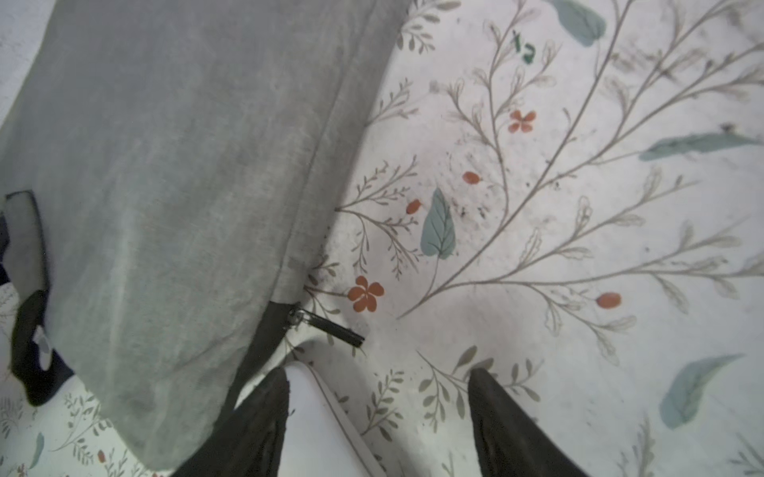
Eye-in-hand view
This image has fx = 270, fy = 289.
The gripper's remaining advance to be level with the zip located at <343, 333> is 1.6 inches.
The arm's lateral step to align the jaws with the zip located at <343, 333> is 0.8 inches to the left.
